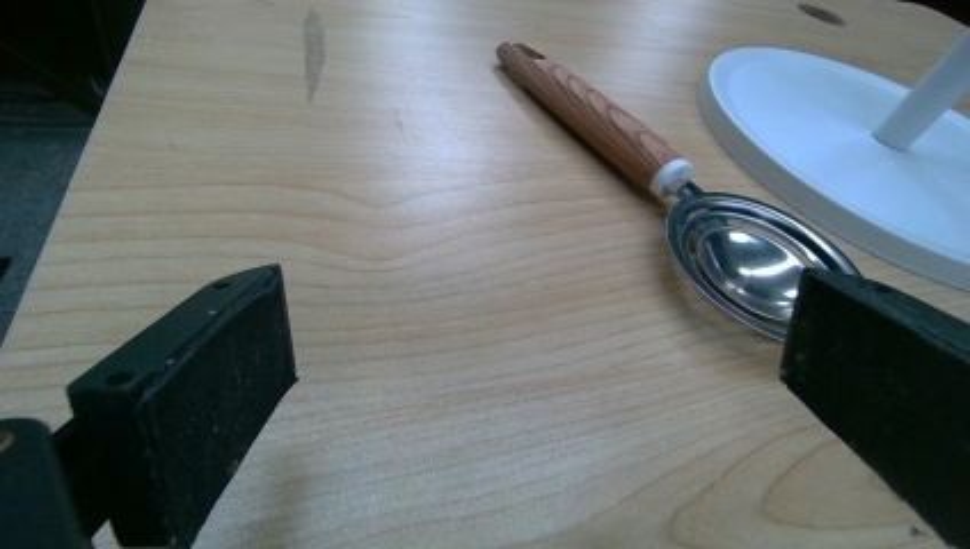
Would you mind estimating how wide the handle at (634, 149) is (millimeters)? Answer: It's about 19 millimeters across.
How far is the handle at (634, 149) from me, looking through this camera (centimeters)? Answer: Depth: 20 centimeters.
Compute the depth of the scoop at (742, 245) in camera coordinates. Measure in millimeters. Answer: Maybe 177 millimeters.
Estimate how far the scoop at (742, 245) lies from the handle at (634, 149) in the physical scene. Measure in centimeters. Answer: 6 centimeters or so.
